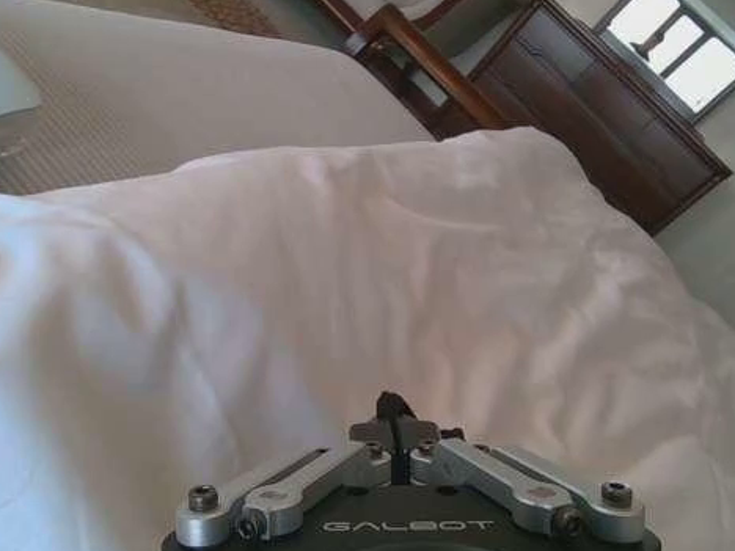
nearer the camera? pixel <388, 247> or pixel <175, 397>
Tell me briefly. The closer one is pixel <175, 397>.
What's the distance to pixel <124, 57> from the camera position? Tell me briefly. Its depth is about 30.6 inches.
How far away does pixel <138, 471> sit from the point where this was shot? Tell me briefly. Estimated at 8.3 inches.
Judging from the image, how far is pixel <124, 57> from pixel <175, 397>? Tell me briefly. 26.4 inches or so.
